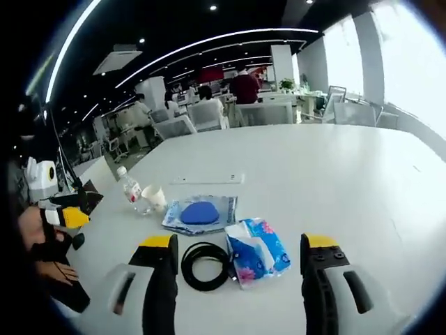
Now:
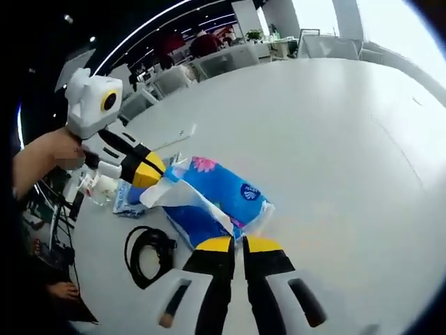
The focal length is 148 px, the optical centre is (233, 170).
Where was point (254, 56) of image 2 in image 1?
[289, 114]
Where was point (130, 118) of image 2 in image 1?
[166, 137]
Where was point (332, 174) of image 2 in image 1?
[336, 225]
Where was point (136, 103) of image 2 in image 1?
[175, 127]
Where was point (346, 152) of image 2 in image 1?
[347, 212]
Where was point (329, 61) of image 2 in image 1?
[350, 130]
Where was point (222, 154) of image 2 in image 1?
[269, 202]
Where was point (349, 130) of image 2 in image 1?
[352, 197]
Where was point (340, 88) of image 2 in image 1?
[353, 160]
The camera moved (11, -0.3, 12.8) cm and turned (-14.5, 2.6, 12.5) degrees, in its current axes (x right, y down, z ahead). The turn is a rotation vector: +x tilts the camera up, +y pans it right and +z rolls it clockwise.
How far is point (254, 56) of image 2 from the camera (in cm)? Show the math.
Match in image 1: (289, 114)
Lens distortion: too large to triangulate
Depth ≈ 71.2 cm
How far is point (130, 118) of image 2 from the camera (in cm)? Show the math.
Match in image 1: (166, 137)
Lens distortion: too large to triangulate
Depth ≈ 93.6 cm
